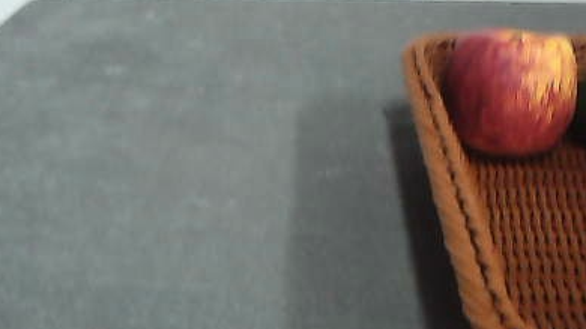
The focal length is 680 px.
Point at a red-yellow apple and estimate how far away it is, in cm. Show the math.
Location: (508, 78)
Edges: (509, 29), (509, 155)
Size in the image = 155 - 29 = 126 px
Physical size: about 6.8 cm
Distance from the camera = focal length * physical size / size in the image = 680 * 6.8 / 126 = 36.7 cm
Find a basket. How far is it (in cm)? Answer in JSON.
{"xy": [538, 232], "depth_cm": 33.4}
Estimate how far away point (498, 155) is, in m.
0.38
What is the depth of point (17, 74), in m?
0.53
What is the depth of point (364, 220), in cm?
36.3
